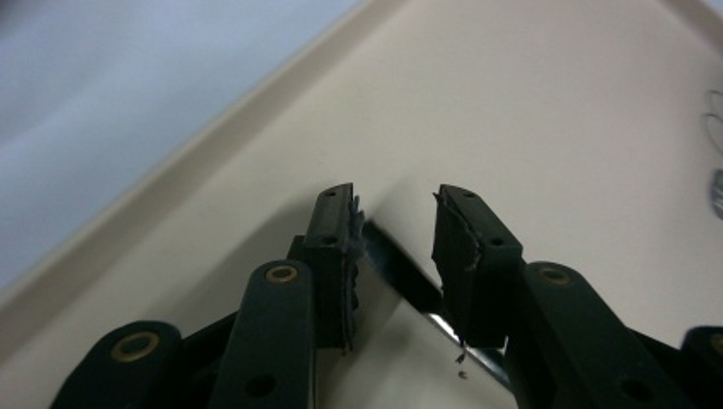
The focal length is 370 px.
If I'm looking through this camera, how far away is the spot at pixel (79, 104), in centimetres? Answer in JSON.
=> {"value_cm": 10.2}
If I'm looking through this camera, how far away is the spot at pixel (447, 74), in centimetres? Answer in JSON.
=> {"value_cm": 14.8}
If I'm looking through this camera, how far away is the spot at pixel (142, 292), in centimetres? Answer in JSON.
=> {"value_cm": 8.9}
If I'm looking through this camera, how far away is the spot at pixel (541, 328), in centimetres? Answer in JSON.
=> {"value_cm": 5.8}
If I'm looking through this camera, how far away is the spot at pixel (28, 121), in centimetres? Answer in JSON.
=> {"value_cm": 9.6}
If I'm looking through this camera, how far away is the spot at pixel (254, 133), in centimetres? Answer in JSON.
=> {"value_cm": 11.0}
